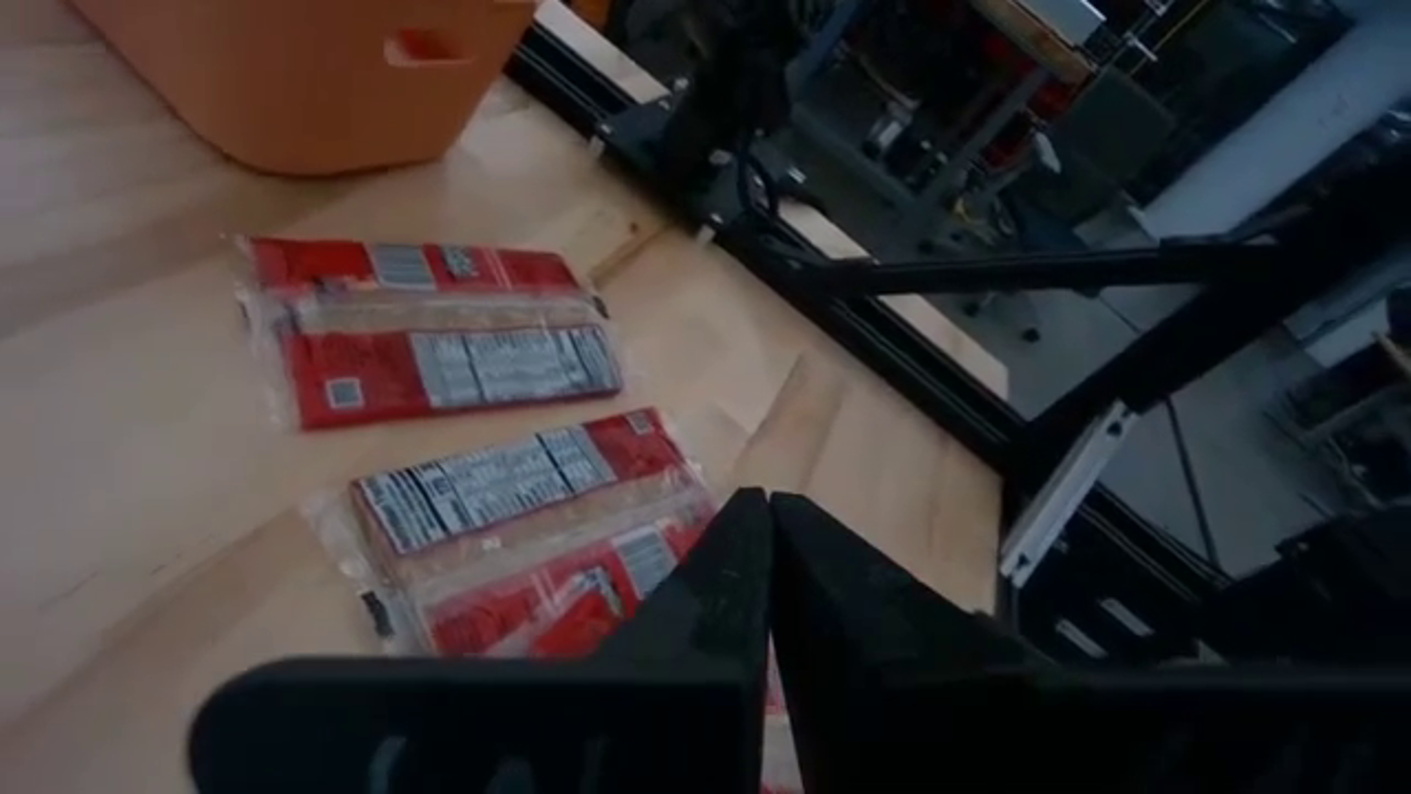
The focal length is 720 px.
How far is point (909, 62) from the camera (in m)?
3.183
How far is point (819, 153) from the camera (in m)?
3.120
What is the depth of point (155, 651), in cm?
22.0
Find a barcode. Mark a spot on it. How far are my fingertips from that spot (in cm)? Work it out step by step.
Where the fingertips would meet: at (776, 528), depth ≈ 11.0 cm
Barcode: at (400, 261), depth ≈ 35.8 cm
Ahead = object depth - fingertip depth = 35.8 - 11.0 = 24.8 cm
Right of the fingertips ≈ -16.6 cm
Down from the fingertips ≈ -9.1 cm
Straight-line distance = sqrt(ahead^2 + right^2 + down^2) = sqrt(24.8^2 + (-16.6)^2 + (-9.1)^2) = 31.2 cm
